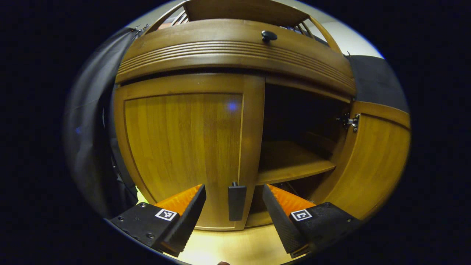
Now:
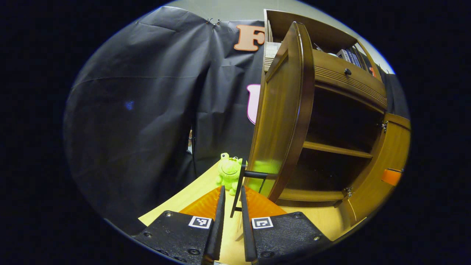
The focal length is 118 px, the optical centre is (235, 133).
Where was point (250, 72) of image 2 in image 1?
hidden
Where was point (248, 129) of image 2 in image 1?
hidden
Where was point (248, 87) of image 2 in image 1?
hidden
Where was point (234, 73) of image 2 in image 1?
hidden
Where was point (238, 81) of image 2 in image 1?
hidden
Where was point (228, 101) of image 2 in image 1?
hidden
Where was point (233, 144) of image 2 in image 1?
hidden
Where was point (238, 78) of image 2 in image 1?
hidden
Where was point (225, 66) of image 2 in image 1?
hidden
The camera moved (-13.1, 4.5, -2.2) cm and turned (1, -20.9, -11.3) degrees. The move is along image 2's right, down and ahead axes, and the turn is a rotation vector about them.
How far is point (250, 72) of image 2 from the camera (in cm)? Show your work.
Same point in image 1: hidden, so can't triangulate
Estimated depth ≈ 71.7 cm
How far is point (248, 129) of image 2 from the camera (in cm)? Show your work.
Same point in image 1: hidden, so can't triangulate
Estimated depth ≈ 80.2 cm
